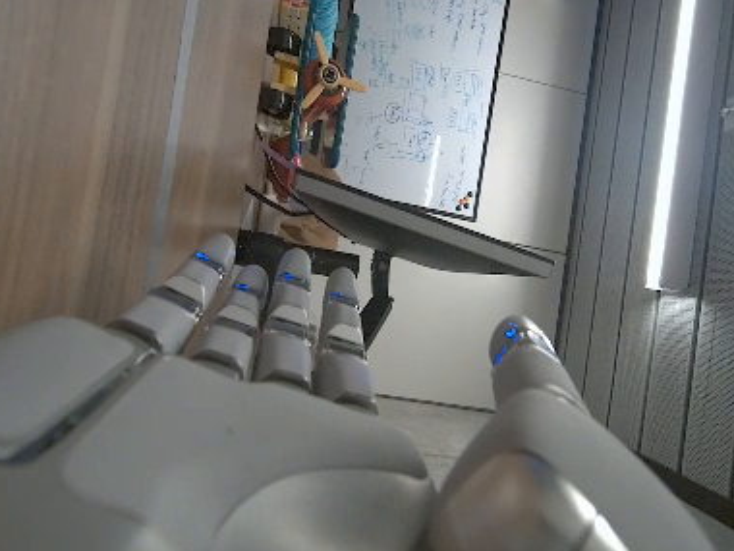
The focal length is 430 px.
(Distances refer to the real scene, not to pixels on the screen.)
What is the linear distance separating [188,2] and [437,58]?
2074 mm

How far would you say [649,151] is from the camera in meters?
1.956

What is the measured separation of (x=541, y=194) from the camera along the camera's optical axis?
243.9cm

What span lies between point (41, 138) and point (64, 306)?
0.062 metres

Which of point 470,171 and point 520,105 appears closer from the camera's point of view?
point 470,171

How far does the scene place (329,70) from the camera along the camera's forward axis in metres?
0.709

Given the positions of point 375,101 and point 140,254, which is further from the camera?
point 375,101

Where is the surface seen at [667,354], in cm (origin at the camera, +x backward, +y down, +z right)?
(-170.0, 29.4, 120.4)

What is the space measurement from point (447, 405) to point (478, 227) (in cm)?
93.7

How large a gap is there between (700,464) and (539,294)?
107.1cm

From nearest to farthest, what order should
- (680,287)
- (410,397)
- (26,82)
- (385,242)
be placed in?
(26,82), (385,242), (680,287), (410,397)

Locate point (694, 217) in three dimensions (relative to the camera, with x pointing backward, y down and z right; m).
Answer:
(-1.653, -0.207, 1.273)

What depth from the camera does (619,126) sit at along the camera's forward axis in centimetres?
218.1

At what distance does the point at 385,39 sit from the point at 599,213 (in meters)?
1.356

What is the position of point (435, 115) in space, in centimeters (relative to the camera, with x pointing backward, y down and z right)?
(-211.0, -72.9, 34.0)

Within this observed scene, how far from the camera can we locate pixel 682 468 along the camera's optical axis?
1568 millimetres

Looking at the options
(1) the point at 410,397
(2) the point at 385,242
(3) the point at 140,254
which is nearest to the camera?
(3) the point at 140,254

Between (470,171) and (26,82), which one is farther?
(470,171)

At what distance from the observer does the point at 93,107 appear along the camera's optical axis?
0.173 meters

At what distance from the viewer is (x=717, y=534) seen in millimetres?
1308

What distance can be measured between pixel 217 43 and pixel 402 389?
218.4 centimetres

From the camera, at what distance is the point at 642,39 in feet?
6.932

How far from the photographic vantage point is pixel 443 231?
571 millimetres
